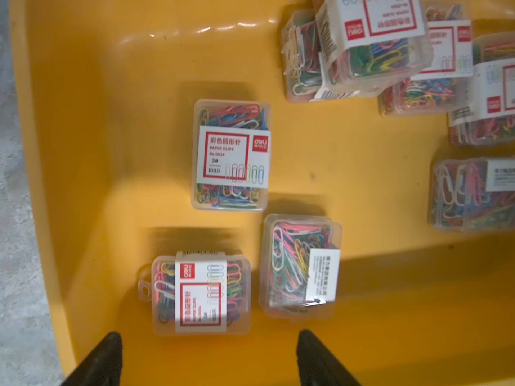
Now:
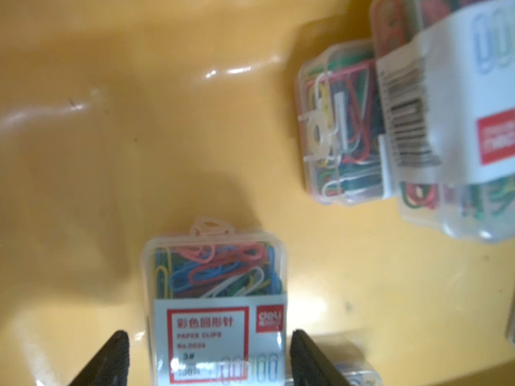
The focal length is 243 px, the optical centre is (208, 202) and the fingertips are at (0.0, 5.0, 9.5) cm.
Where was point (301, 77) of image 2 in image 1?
[283, 32]
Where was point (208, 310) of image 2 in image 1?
[227, 134]
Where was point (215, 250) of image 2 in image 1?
[233, 106]
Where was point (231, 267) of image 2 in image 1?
[241, 116]
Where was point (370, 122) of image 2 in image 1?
[316, 51]
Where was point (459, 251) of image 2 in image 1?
[384, 148]
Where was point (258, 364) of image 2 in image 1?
[252, 171]
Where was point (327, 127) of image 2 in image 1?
[294, 52]
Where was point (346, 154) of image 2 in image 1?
[304, 67]
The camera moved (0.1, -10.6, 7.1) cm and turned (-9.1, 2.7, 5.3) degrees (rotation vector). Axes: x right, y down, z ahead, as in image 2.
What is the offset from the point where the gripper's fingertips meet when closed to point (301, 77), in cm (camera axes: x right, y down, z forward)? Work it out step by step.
Match in image 1: (283, 32)
Lens distortion: small, but non-square pixels can throw off triangulation
Estimated depth ≈ 8.7 cm
Right of the camera ≈ 3.3 cm
Down from the camera ≈ -4.2 cm
Offset = (right, down, depth) − fingertips = (3.3, -4.2, 8.7) − (0.0, 5.0, 9.5) = (3.3, -9.2, -0.8) cm
Between the fingers? no
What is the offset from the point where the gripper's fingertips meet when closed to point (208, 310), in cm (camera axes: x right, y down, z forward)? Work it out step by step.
Match in image 1: (227, 134)
Lens distortion: small
Corrected for the turn = (227, 134) rotated by (9.1, -2.7, -5.3) degrees = (208, 89)
Disparity in y = 89 − 310 = -221 px
Pixels from centre = 89 − 202 = -113 px
Depth = (focal length × move down − pixels from centre × move ahead) / disparity = (243 × (-10.6) − (-113) × 7.1) / (-221) = (-2575.8 − (-802.3)) / (-221) = -1773.5 / (-221) = 8.0 cm
Right of the camera ≈ 0.0 cm
Down from the camera ≈ 3.4 cm
Offset = (right, down, depth) − fingertips = (0.0, 3.4, 8.0) − (0.0, 5.0, 9.5) = (0.0, -1.6, -1.5) cm
Between the fingers? no
